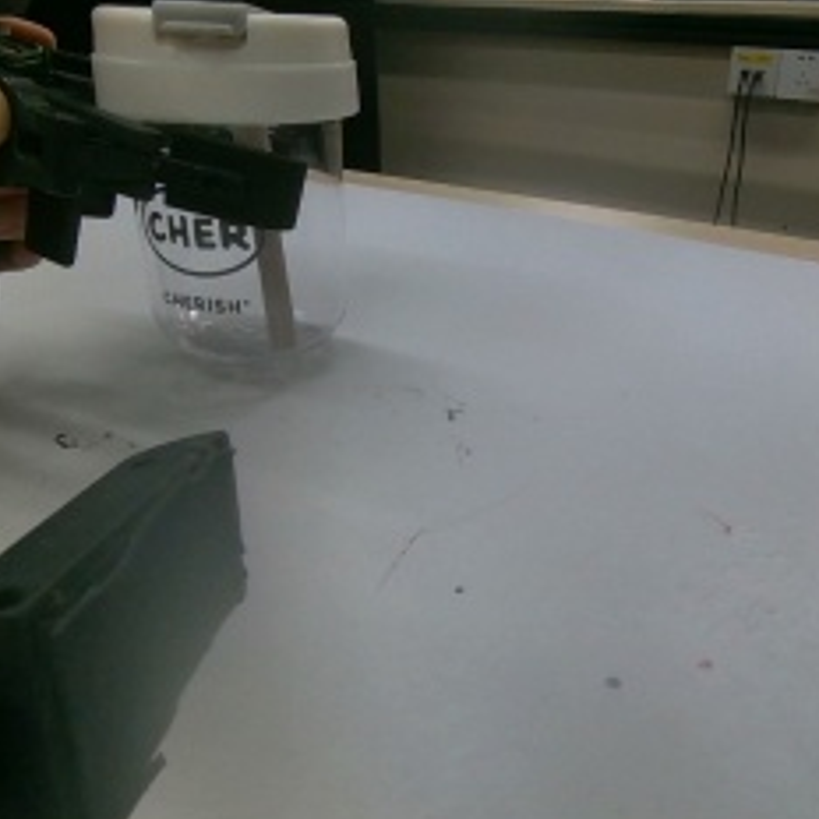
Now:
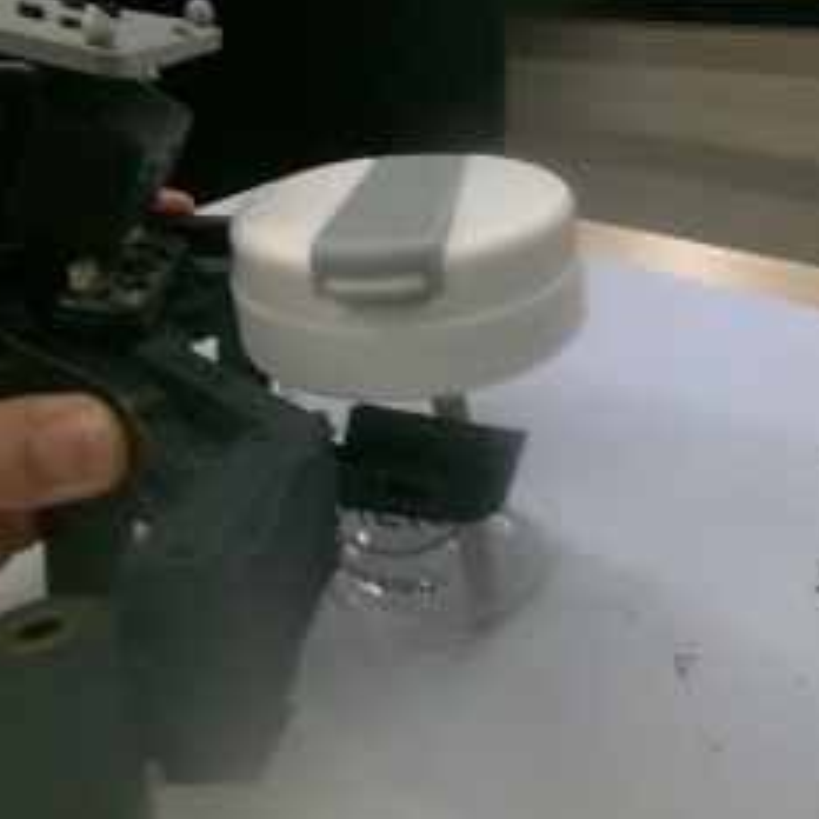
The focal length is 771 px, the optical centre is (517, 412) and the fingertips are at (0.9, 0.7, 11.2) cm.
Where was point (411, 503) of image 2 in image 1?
[219, 194]
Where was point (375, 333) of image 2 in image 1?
[198, 66]
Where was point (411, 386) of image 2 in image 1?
[222, 112]
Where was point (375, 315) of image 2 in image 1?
[199, 53]
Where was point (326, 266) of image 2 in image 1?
[163, 13]
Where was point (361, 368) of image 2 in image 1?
[186, 93]
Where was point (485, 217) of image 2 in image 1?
[280, 15]
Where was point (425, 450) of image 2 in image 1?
[233, 159]
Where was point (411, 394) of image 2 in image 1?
[222, 121]
